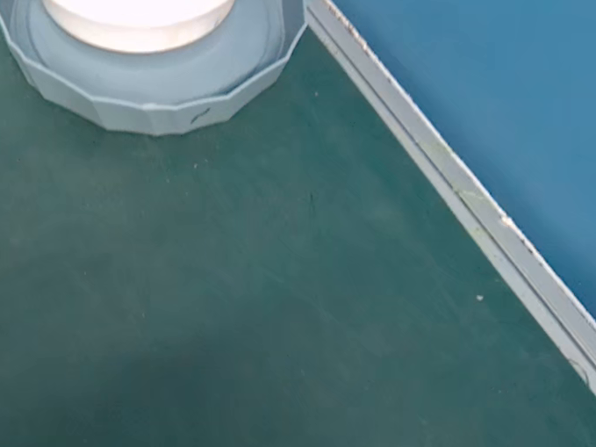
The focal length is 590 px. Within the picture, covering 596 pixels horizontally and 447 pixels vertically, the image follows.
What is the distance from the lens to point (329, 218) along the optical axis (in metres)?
0.251

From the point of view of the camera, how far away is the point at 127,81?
248 millimetres

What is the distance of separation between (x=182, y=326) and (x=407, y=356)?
8.1 cm

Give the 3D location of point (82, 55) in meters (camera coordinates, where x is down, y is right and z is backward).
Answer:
(-0.069, -0.093, -0.247)

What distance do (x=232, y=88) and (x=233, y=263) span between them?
0.259 ft

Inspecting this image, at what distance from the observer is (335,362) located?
0.719ft

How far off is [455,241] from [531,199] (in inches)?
2.99

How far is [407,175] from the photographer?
275 millimetres

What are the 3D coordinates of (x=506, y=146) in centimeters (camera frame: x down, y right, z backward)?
(-3.2, 9.1, -32.5)

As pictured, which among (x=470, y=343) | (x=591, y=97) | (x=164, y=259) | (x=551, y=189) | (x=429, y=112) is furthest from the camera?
(x=429, y=112)

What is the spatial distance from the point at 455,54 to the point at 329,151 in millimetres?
100

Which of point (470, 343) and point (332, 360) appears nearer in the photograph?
point (332, 360)

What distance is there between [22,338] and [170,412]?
0.057 m

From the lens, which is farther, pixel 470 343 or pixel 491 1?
pixel 491 1

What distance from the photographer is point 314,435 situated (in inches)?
7.99

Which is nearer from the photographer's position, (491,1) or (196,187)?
(196,187)

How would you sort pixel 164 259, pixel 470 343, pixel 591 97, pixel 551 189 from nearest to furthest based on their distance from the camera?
pixel 164 259, pixel 470 343, pixel 591 97, pixel 551 189

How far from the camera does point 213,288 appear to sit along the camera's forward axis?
0.220 metres

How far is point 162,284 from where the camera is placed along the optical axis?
0.214m

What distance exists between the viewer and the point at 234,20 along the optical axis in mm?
288

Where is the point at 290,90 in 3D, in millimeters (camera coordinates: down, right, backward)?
(-55, -6, -282)

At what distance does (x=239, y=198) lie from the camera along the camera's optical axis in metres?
0.244
